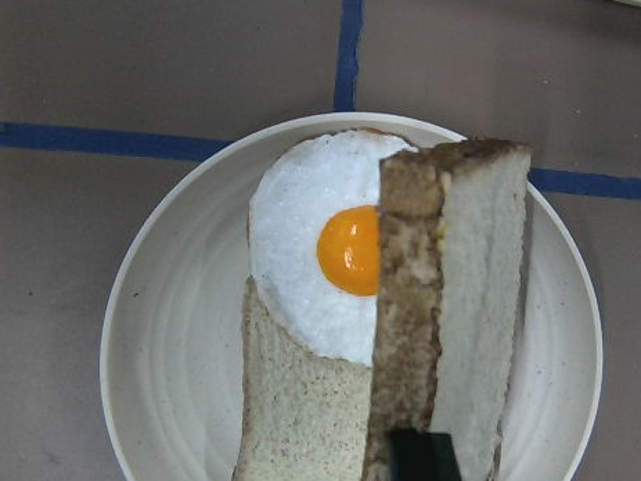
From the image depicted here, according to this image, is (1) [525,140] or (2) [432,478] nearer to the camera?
(2) [432,478]

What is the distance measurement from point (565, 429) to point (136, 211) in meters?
0.202

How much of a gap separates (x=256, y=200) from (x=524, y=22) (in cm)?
14.0

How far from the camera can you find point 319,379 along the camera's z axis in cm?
25.9

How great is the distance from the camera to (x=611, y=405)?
0.282 m

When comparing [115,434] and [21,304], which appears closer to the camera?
[115,434]

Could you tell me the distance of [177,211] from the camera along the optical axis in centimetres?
25.1

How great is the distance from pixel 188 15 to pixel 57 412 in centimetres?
17.6

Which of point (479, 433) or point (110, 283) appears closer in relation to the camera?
point (479, 433)

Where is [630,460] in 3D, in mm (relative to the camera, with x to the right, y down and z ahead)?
(142, 101, 283)

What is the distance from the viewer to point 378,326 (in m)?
0.156

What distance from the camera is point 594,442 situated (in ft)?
0.928

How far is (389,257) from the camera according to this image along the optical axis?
5.97 inches

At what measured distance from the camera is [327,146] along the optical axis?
24.9 cm

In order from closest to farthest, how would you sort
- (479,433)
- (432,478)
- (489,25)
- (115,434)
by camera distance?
(432,478)
(479,433)
(115,434)
(489,25)

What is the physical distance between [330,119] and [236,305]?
8.6 centimetres

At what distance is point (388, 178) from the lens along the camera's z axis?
0.491ft

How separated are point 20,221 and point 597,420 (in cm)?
26.6

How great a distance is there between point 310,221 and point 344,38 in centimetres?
8.4

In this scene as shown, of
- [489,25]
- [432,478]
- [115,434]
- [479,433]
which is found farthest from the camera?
[489,25]

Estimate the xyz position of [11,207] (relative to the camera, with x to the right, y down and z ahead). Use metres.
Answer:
(-0.128, -0.014, 0.277)

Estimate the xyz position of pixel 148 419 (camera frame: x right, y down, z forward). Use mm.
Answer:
(-68, 71, 263)

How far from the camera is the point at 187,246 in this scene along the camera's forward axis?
10.37 inches
